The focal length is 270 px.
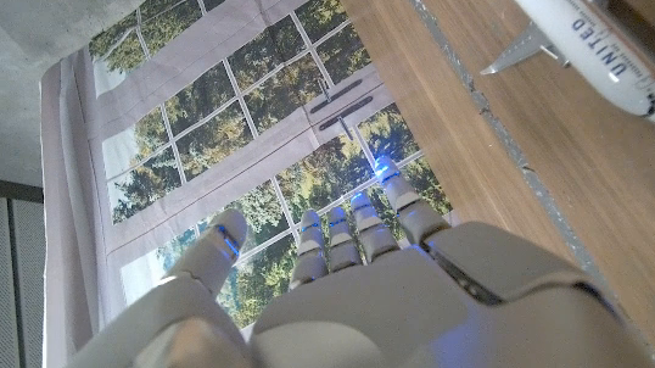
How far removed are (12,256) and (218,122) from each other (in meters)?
1.214

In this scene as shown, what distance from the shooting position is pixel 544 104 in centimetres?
18.2

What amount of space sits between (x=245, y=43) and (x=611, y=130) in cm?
73.4

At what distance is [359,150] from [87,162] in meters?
0.735

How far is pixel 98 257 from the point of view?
65.1 centimetres

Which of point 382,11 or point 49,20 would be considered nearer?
point 382,11

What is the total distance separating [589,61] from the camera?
116 millimetres

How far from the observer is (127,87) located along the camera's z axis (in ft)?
2.602

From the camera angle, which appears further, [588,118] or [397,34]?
[397,34]

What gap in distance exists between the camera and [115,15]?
35.38 inches

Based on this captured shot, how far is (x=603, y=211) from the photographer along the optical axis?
6.71 inches

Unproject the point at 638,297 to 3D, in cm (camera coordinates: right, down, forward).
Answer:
(20.4, 6.9, 17.0)

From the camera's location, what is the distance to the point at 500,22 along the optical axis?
19.1 cm

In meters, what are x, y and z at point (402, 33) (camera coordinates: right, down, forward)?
(0.100, -0.184, 0.371)

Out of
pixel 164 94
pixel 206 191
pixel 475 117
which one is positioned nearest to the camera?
pixel 475 117

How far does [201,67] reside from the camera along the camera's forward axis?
0.731 meters

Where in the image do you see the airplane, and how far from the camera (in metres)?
[595, 40], 0.114 metres

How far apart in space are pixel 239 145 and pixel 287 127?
0.122 meters
